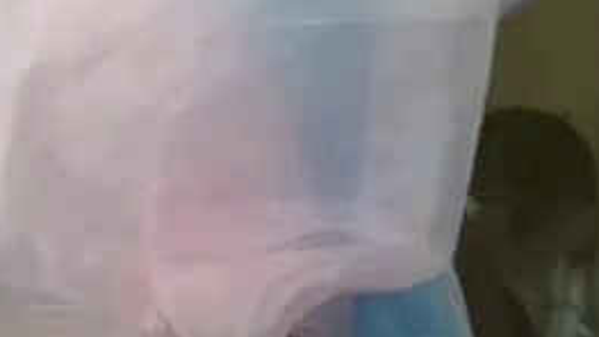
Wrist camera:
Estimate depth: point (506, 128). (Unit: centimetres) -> Around 46.8 centimetres
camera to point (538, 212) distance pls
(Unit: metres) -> Around 0.448 metres
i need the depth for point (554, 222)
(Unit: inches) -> Around 17.5 inches
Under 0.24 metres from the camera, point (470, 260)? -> No
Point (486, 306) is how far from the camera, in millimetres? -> Around 442 millimetres
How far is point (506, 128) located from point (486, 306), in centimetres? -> Around 10.6 centimetres
